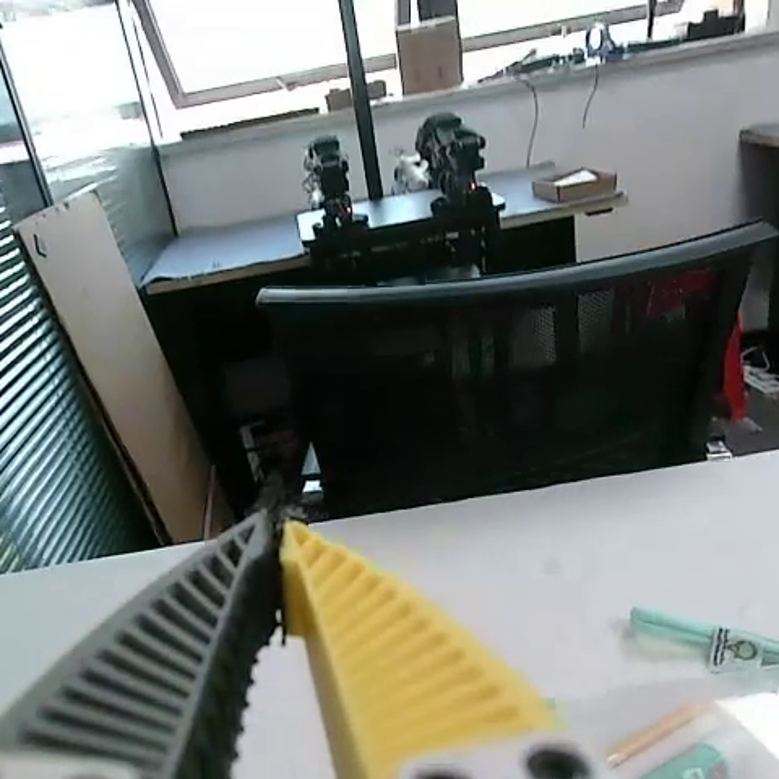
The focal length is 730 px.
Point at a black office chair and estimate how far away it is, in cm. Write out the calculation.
Location: (516, 382)
Opposite edges: (296, 403), (711, 348)
Apparent size = sqrt((711 - 296)^2 + (403 - 348)^2) = 419 px
Physical size: about 42.9 cm
Depth = focal length * physical size / apparent size = 730 * 42.9 / 419 = 74.7 cm
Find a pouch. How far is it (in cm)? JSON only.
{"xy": [735, 714], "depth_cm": 42.3}
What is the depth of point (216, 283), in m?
1.783
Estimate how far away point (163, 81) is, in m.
2.135
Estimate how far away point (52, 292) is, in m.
1.136
